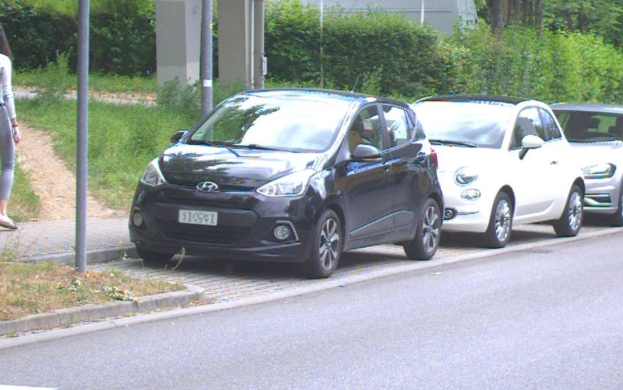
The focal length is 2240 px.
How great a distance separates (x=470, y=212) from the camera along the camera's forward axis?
71.5 ft

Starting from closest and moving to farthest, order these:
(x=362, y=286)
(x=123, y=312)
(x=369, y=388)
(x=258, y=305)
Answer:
(x=369, y=388) < (x=123, y=312) < (x=258, y=305) < (x=362, y=286)

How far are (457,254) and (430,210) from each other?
3.95 ft

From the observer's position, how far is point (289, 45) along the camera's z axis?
1396 inches

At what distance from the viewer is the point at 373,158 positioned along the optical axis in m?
18.6

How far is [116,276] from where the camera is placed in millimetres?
16250

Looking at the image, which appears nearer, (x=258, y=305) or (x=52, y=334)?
(x=52, y=334)

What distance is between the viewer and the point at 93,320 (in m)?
14.1

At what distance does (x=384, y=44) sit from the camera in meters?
39.2

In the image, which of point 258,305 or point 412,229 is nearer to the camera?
point 258,305

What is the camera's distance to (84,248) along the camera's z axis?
60.6ft

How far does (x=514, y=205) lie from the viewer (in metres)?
22.0

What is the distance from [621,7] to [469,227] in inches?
1389

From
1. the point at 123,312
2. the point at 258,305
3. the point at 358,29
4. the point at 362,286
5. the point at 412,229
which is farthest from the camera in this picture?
the point at 358,29

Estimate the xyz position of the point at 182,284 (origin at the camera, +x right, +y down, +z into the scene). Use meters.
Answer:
(-0.93, 0.63, 16.21)

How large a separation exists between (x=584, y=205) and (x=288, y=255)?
7147mm

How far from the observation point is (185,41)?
129 ft

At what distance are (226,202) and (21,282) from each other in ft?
10.2

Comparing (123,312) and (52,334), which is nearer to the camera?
(52,334)

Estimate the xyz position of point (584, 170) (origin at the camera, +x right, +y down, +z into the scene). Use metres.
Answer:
(2.90, -0.26, 23.84)

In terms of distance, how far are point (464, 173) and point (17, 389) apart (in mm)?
11220

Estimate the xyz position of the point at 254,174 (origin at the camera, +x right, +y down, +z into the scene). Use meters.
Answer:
(-0.45, -0.17, 18.10)

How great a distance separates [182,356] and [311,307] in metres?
3.52
